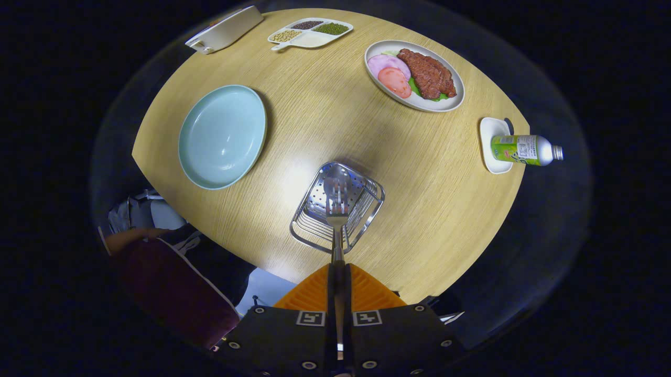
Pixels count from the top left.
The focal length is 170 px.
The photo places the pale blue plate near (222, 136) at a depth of 23.2 cm.
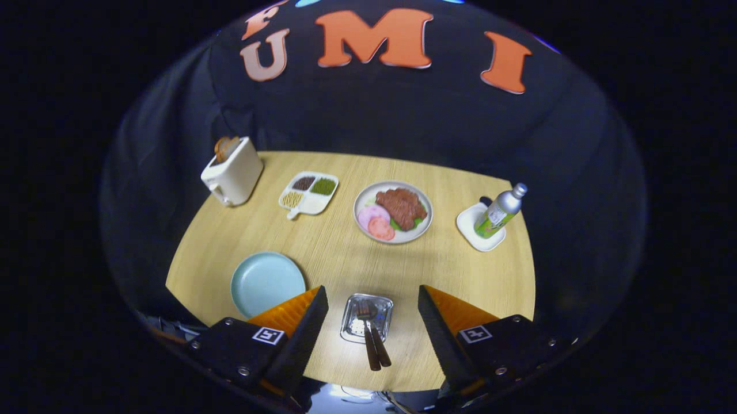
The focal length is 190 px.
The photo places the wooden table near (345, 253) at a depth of 41.0 cm.
